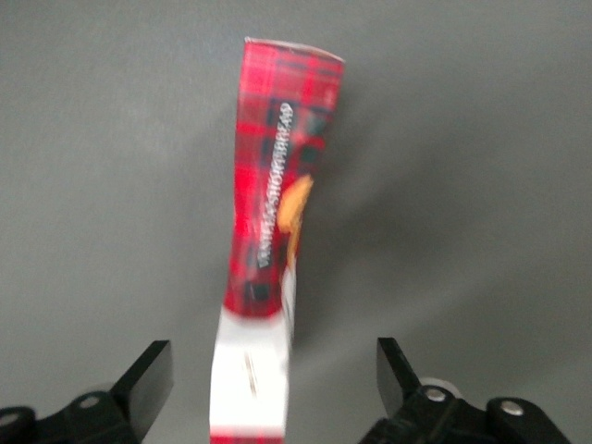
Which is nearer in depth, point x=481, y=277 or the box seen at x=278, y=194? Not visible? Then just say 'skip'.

box seen at x=278, y=194

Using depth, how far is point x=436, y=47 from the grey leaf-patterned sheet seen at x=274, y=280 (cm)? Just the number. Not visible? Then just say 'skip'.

skip

